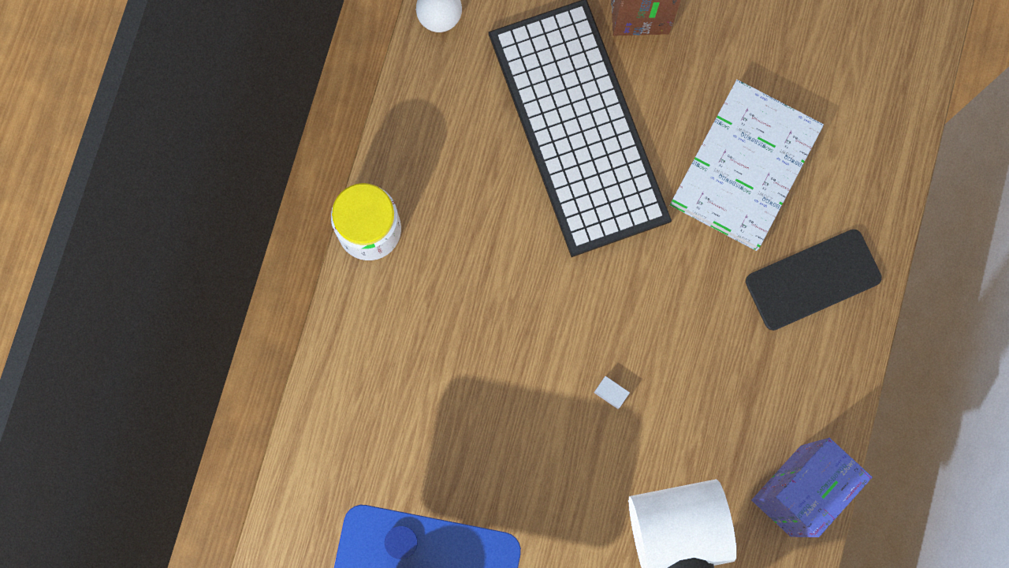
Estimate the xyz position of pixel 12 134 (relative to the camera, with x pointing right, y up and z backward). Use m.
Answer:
(-0.831, 0.252, -2.519)

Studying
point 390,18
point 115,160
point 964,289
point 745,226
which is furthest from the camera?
point 390,18

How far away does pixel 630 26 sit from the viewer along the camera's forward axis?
183.5 centimetres

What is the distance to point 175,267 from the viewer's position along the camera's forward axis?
6.364 ft

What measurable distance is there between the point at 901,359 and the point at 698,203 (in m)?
0.634

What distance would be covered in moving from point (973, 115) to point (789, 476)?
847 millimetres

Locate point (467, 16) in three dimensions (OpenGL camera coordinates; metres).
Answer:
(-0.046, 0.336, -1.872)

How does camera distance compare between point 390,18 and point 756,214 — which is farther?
point 390,18

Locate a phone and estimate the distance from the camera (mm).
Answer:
[813,279], 1812 mm

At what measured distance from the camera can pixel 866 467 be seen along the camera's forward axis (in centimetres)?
231.1

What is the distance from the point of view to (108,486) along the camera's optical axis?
6.259ft

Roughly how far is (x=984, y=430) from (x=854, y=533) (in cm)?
54.3

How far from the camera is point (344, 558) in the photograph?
1.594 metres

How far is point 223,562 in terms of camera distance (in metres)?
2.405

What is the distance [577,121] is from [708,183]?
0.581ft

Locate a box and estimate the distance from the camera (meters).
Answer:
(812, 488), 1.623 meters

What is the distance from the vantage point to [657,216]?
1814 mm

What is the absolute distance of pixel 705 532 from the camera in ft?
4.025

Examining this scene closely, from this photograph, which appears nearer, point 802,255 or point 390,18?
point 802,255
